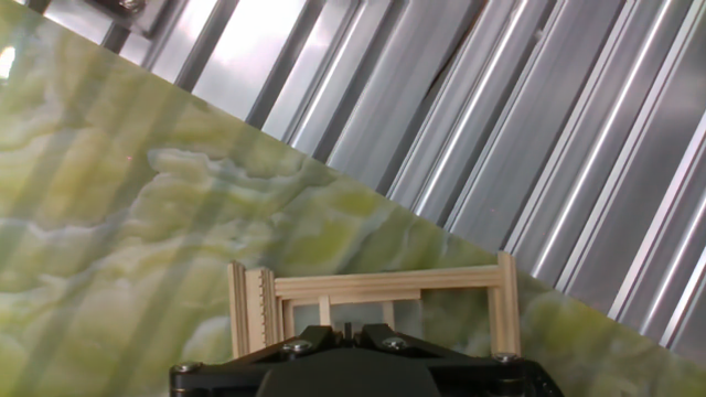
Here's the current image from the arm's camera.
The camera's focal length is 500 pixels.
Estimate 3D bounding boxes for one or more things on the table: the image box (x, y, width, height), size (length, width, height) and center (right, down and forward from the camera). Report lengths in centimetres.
wooden frame: [228, 251, 293, 106]; [14.7, 5.1, 2.8]; [1.1, 5.4, 26.4] cm

